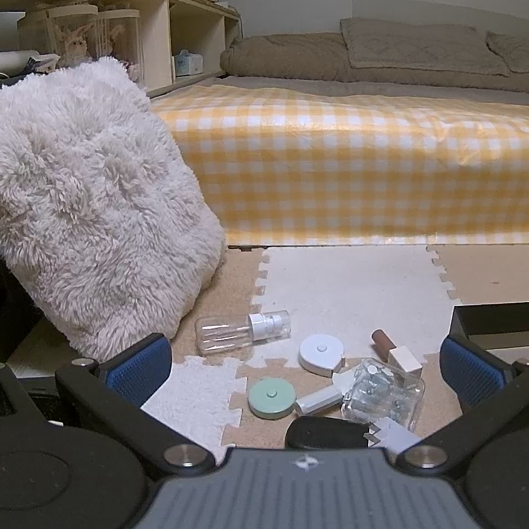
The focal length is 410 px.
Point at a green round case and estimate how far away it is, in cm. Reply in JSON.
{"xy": [272, 397], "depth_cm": 38.9}
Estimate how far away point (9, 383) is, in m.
0.073
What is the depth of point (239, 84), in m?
1.409
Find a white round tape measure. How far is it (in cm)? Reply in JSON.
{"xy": [321, 354], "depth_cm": 44.2}
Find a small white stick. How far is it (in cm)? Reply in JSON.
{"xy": [318, 400], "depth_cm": 37.2}
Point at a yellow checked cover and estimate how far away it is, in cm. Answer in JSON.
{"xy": [389, 166], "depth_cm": 61.6}
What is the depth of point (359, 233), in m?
0.708
